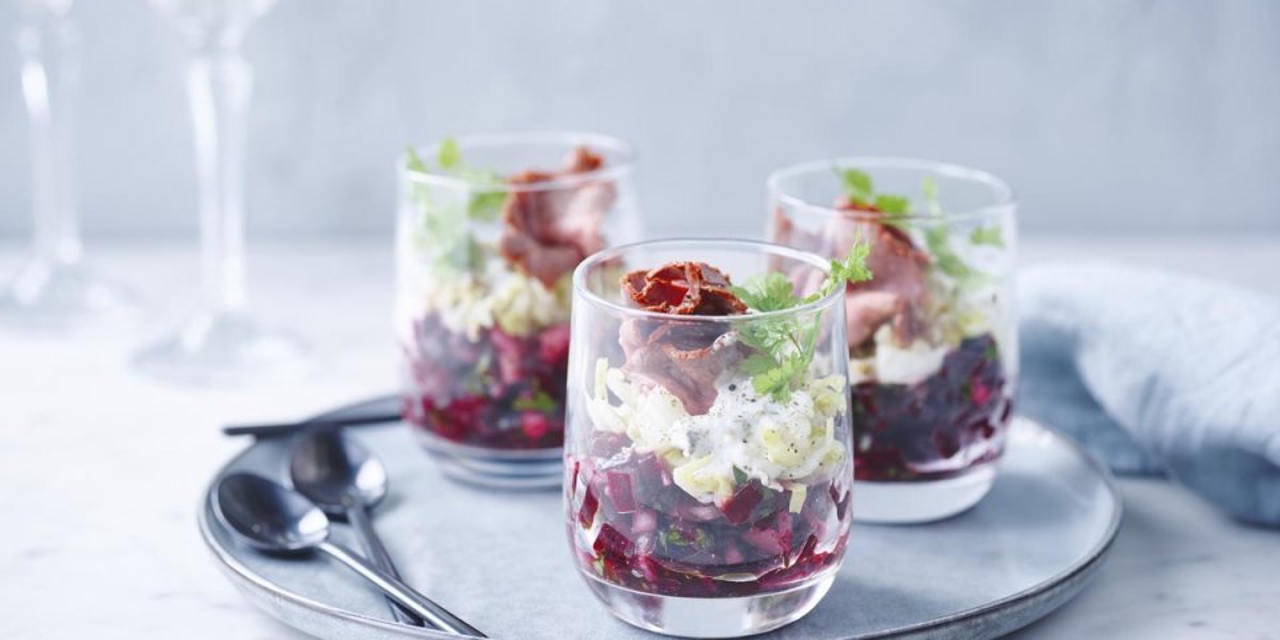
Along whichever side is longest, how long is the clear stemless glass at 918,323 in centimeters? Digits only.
9.9
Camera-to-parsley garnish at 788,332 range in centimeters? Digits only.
54.7
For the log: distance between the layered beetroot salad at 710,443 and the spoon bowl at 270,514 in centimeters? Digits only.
15.1
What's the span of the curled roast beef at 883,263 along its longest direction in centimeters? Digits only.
5.1
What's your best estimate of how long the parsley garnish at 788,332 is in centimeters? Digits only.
4.2
